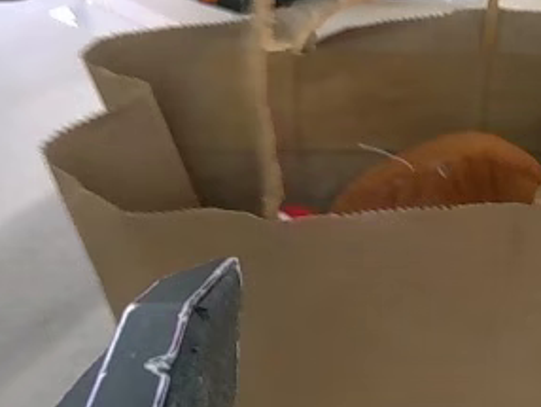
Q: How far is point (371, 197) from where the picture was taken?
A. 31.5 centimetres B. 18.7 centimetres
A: A. 31.5 centimetres
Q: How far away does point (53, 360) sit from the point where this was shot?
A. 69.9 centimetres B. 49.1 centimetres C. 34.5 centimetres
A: C. 34.5 centimetres
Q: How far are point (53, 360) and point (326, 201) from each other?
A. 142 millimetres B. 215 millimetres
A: A. 142 millimetres
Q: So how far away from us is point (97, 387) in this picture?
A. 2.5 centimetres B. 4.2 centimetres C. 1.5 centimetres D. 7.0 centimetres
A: D. 7.0 centimetres
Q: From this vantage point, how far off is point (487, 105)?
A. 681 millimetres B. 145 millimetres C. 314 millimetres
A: C. 314 millimetres
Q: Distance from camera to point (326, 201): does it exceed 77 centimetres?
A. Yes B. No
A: B. No
